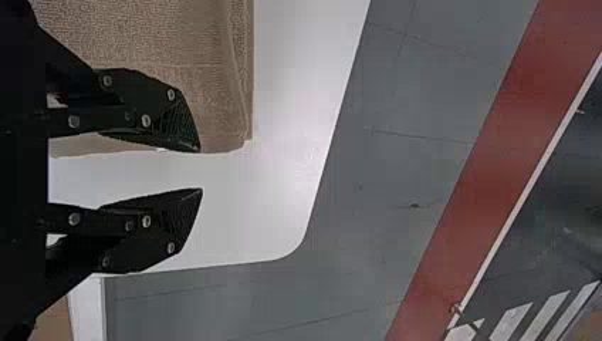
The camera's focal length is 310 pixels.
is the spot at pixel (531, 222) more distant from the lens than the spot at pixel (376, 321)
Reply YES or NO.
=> YES
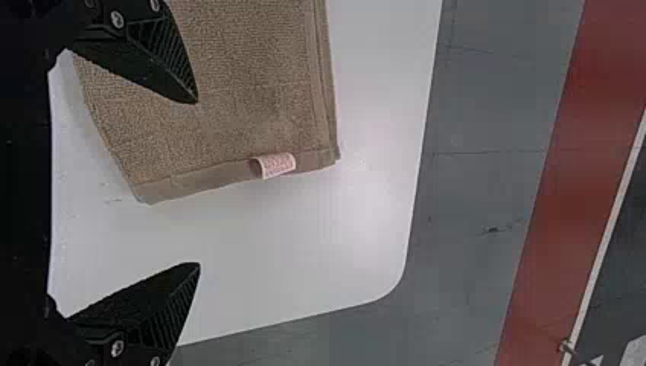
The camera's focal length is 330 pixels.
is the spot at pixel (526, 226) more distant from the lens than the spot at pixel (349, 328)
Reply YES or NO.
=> YES
